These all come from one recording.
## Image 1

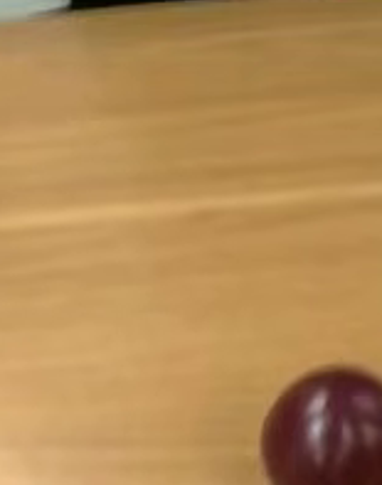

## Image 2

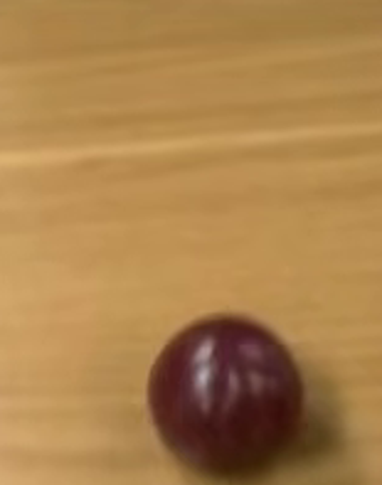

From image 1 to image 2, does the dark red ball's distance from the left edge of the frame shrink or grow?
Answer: shrink
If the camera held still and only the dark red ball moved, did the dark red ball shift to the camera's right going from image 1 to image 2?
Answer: no
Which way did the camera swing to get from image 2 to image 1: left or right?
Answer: left
